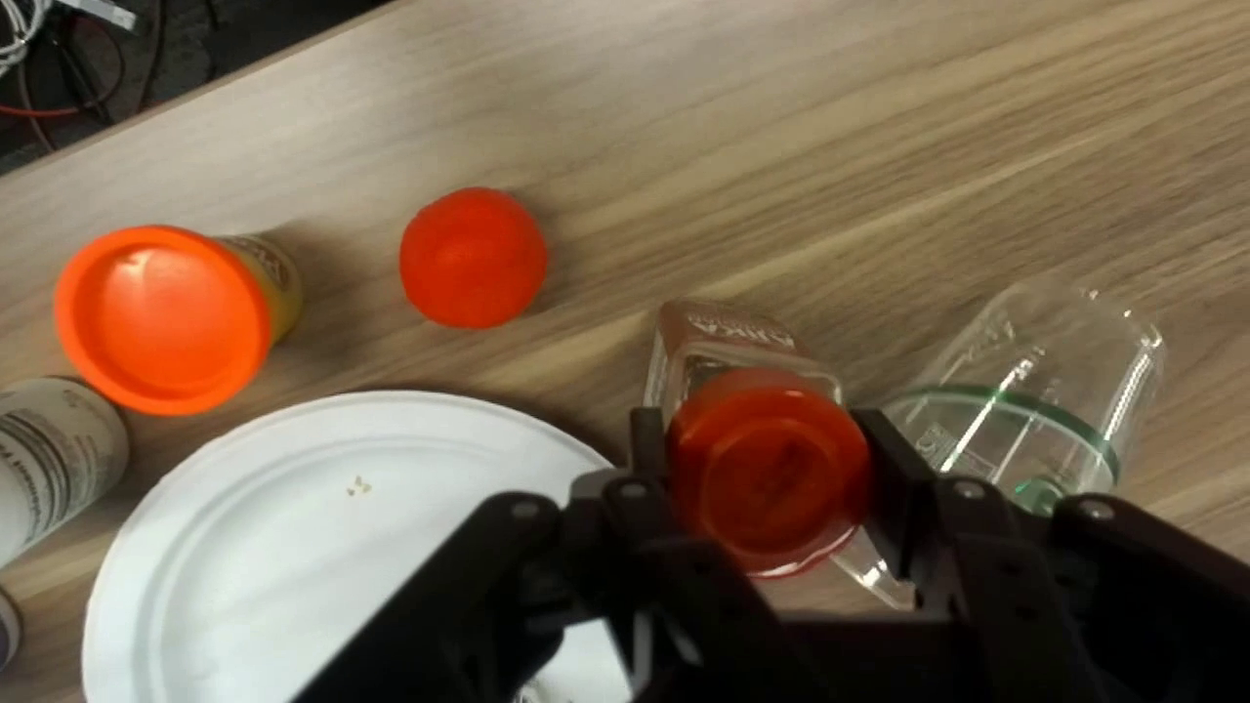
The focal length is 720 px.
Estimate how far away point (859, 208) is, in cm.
25.3
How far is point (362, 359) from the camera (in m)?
0.251
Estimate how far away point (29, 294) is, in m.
0.236
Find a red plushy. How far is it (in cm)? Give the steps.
Position in the image: (473, 256)
Edges: (405, 294), (539, 227)
Span in pixels = sqrt((539 - 405)^2 + (294 - 227)^2) = 150 px
Physical span ≈ 4.5 cm
Depth = focal length * physical span / span in pixels = 720 * 4.5 / 150 = 21.6 cm
